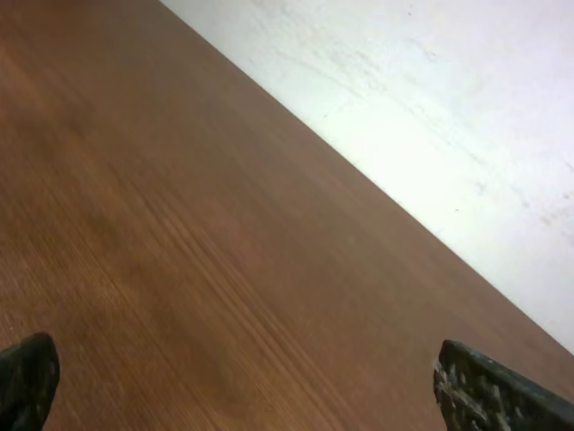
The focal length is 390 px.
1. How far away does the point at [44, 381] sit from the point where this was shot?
~8.4 cm
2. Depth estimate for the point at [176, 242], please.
~33.4 cm
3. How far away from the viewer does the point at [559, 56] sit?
~50.7 cm
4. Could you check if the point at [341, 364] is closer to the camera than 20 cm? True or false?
false
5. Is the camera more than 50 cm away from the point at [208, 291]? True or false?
false
